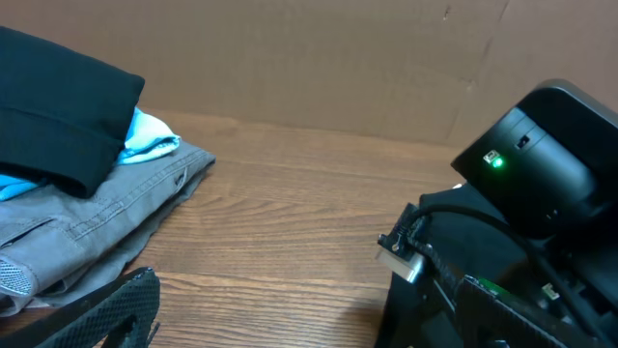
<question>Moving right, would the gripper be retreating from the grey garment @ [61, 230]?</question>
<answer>Yes.</answer>
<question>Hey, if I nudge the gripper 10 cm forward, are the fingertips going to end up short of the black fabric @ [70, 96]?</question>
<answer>Yes.</answer>
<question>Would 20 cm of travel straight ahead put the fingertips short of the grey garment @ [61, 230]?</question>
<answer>No.</answer>
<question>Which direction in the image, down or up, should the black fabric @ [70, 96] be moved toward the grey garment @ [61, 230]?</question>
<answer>down</answer>
